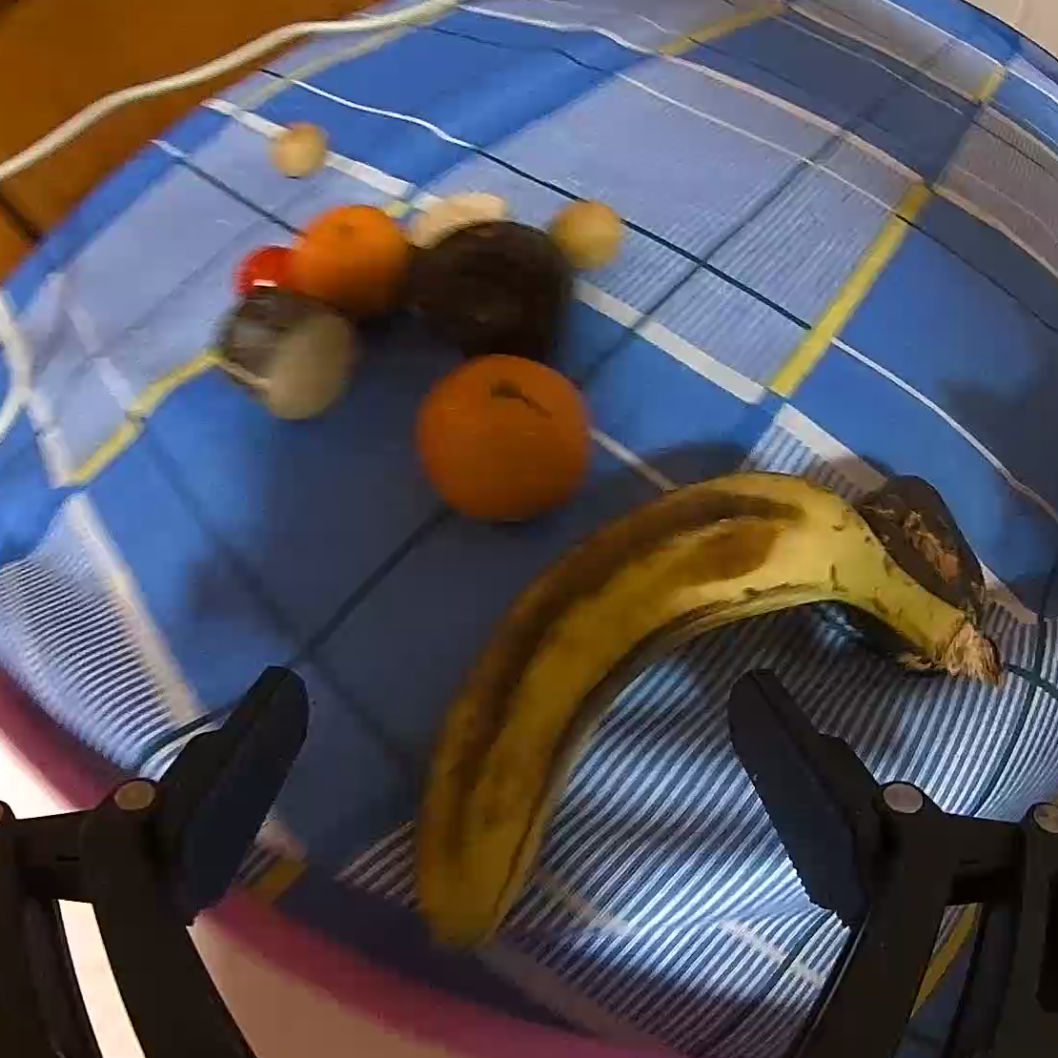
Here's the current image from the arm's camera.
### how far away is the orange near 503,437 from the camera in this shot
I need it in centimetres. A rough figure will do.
About 12 centimetres.

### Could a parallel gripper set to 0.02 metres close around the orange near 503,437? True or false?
false

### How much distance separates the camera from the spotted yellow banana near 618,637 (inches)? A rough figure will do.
The camera is 4 inches from the spotted yellow banana near 618,637.

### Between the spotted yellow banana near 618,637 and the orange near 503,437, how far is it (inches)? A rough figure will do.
2 inches or so.

